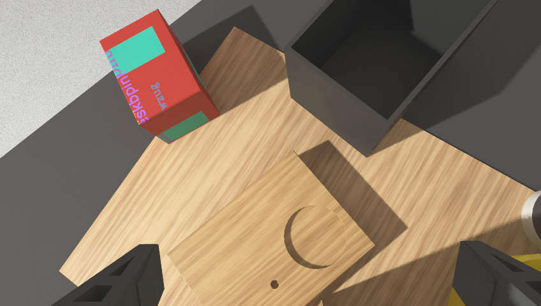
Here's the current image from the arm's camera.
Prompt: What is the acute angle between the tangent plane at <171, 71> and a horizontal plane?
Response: About 0°

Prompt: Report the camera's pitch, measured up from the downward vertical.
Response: About 14°

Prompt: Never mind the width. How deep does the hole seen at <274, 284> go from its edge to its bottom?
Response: About 0.4 centimetres

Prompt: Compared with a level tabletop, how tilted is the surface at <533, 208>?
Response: About 89°

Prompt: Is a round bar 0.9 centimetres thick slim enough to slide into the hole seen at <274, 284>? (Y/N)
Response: N

